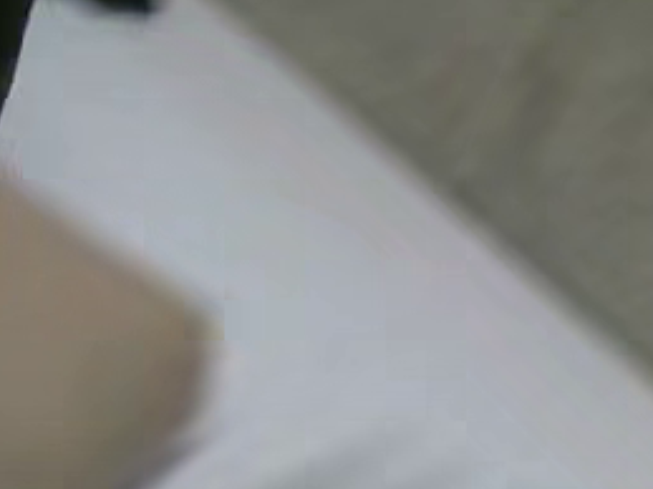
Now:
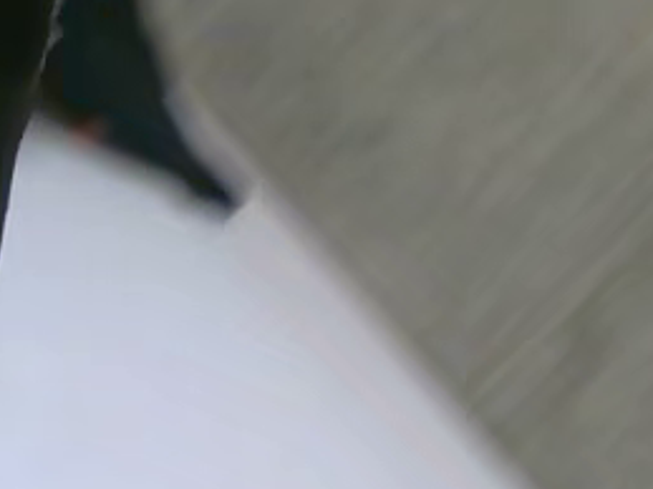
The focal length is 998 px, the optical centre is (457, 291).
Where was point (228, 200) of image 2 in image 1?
[147, 0]
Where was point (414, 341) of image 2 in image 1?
[370, 114]
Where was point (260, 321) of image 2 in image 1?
[199, 125]
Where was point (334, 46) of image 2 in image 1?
out of view
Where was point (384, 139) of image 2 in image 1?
out of view
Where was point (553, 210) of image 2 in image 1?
out of view
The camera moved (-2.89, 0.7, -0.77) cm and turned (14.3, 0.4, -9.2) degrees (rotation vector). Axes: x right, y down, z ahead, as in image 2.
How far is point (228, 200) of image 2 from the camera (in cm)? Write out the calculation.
Same point in image 1: (147, 0)
Lens distortion: small
With the camera's turn undone = (147, 0) rotated by (-14.3, -0.4, 9.2) degrees = (182, 212)
Shift in x = 182 − 228 = -46 px
Pixels from centre = 182 − 457 = -275 px
Depth = (focal length × move right − pixels from centre × move ahead) / shift = (998 × (-2.89) − (-275) × (-0.77)) / (-46) = (-2884.22 − 211.75) / (-46) = -3095.97 / (-46) = 67.3 cm
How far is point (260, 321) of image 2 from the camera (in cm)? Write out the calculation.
Same point in image 1: (199, 125)
Lens distortion: small
With the camera's turn undone = (199, 125) rotated by (-14.3, -0.4, 9.2) degrees = (205, 336)
Shift in x = 205 − 260 = -55 px
Pixels from centre = 205 − 457 = -252 px
Depth = (focal length × move right − pixels from centre × move ahead) / shift = (998 × (-2.89) − (-252) × (-0.77)) / (-55) = (-2884.22 − 194.04) / (-55) = -3078.26 / (-55) = 56.0 cm
